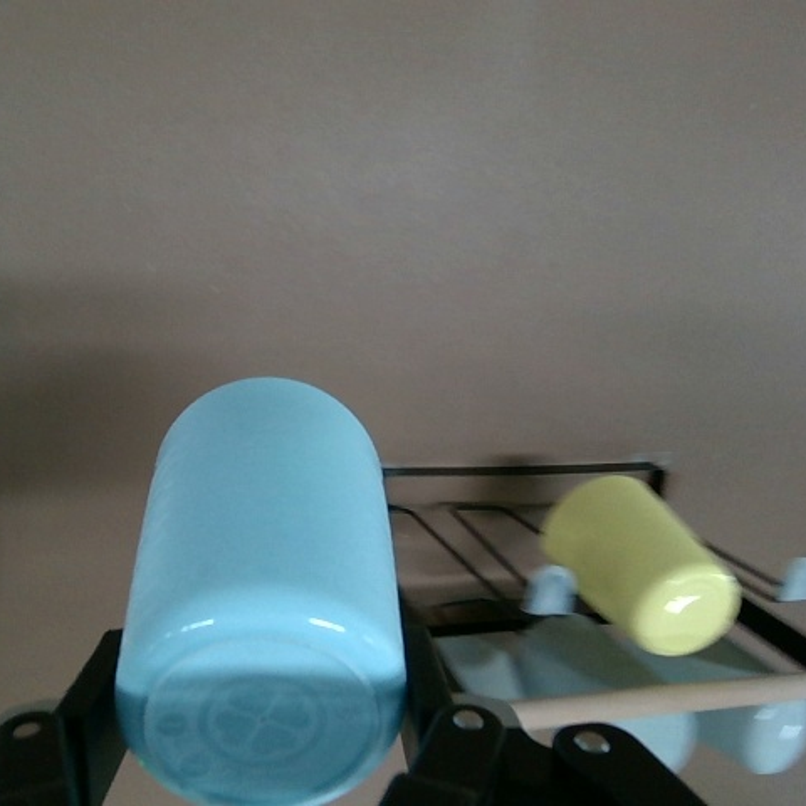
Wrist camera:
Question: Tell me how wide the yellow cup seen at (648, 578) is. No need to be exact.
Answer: That'd be about 0.07 m.

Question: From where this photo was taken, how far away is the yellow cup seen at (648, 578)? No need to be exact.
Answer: It's roughly 0.33 m from the lens.

